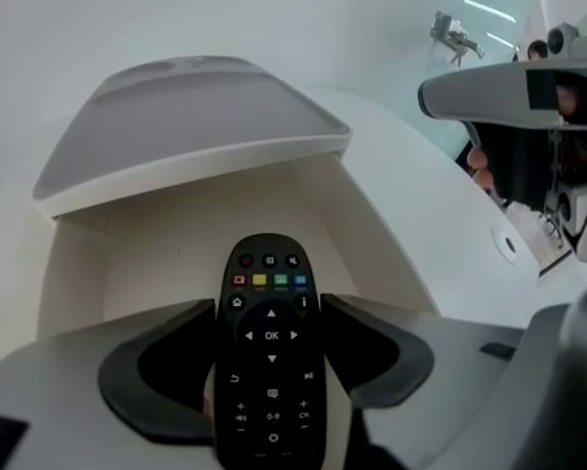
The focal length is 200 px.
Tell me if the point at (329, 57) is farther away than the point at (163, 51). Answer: Yes
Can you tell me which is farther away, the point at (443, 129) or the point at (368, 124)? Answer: The point at (443, 129)
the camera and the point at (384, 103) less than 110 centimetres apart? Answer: Yes
